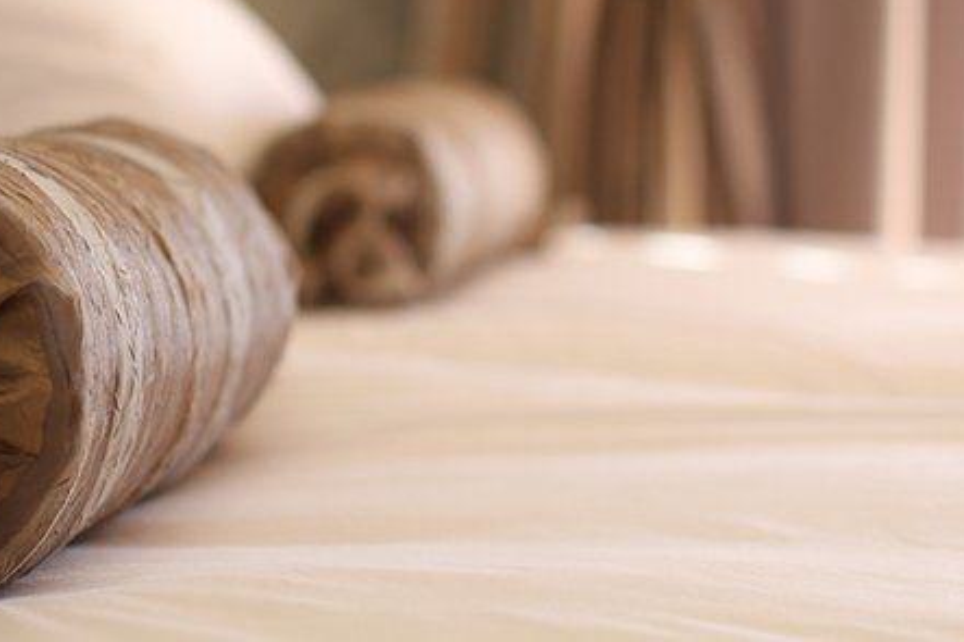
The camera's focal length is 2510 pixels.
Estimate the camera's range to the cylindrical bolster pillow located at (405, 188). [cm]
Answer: The depth is 243.1 cm.
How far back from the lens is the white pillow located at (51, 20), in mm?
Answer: Somewhere near 2381 mm.
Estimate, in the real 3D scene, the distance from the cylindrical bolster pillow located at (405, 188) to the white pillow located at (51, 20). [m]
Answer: ~0.378 m
